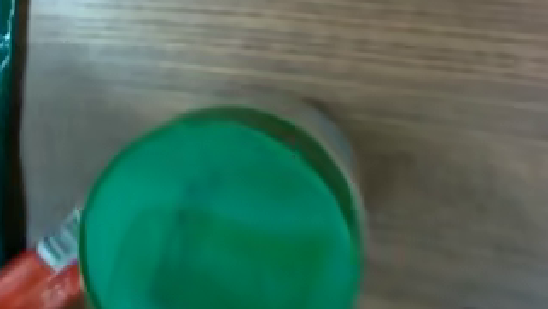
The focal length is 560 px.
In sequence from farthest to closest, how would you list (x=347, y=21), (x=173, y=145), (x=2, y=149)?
(x=2, y=149) > (x=347, y=21) > (x=173, y=145)

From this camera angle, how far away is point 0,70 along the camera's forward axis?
0.682 feet

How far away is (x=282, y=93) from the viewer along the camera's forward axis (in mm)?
201

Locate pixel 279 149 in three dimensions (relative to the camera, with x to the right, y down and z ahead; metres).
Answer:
(0.001, -0.001, 0.121)

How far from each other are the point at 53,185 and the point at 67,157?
1.4 centimetres

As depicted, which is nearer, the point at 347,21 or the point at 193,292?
the point at 193,292

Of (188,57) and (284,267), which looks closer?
(284,267)

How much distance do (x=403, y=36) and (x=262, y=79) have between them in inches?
1.95

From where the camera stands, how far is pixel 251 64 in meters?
0.202

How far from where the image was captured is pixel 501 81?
0.191 meters

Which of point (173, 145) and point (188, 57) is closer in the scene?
point (173, 145)

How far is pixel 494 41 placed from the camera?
0.621 feet

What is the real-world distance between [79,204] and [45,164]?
2.2cm

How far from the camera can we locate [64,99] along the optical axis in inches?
8.46

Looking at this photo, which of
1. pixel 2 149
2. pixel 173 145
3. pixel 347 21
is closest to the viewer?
pixel 173 145

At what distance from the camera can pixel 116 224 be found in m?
0.128

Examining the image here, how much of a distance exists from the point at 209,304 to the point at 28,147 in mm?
134

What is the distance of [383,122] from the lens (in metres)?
0.199

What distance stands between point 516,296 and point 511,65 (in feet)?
0.253

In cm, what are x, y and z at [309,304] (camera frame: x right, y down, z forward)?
(0.7, 3.3, 12.4)

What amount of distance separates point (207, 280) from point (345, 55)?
102mm

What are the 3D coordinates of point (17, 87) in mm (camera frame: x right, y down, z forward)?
(-107, -28, 217)

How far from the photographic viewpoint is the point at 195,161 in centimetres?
12.3
